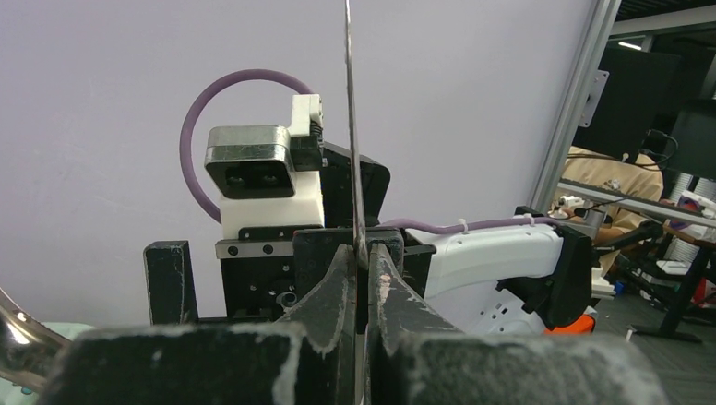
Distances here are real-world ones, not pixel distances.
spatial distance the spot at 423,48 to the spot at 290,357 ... 681 mm
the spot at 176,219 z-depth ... 698 mm
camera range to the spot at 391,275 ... 109 mm
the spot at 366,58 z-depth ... 647 mm
